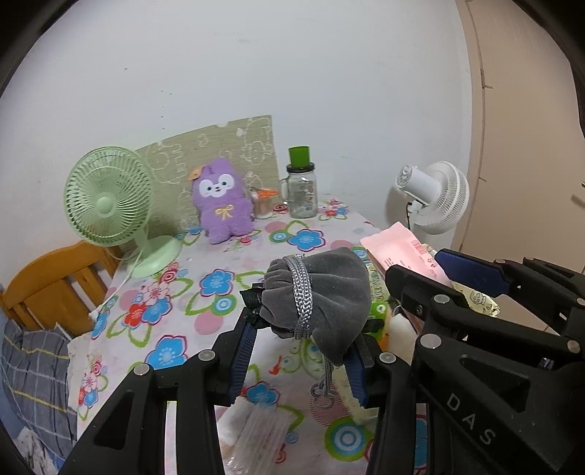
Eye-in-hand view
Can you see whether the floral tabletop near 219,278 or the spot at pixel 402,147 is farther from the camera?

The spot at pixel 402,147.

Compare the spot at pixel 381,321 with the spot at pixel 369,196: which one is closer to the camera?

The spot at pixel 381,321.

I'd like the distance from the camera to the spot at pixel 157,328.

Roughly 0.336 meters.

how far is the spot at pixel 157,328 from the floral tabletop near 219,278 in real life

Roughly 0.162 meters.

How far off is the spot at pixel 384,362 from whoever took this picture?

Roughly 0.070 meters.

How far into the scene is the spot at pixel 404,368, counting from the camera?

Roughly 0.065 meters.

Depth of the spot at pixel 107,277 from the viewer?

Roughly 0.574 meters.

